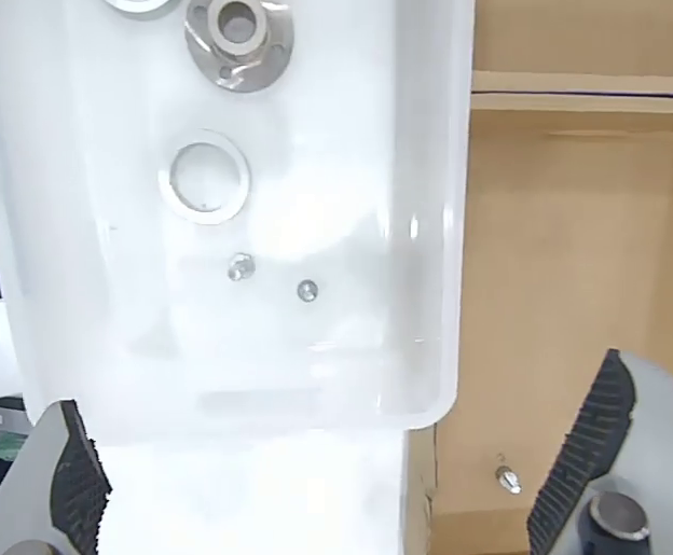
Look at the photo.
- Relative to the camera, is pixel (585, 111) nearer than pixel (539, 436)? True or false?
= true
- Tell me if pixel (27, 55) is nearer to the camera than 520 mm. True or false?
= true
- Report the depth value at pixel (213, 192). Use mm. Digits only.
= 313
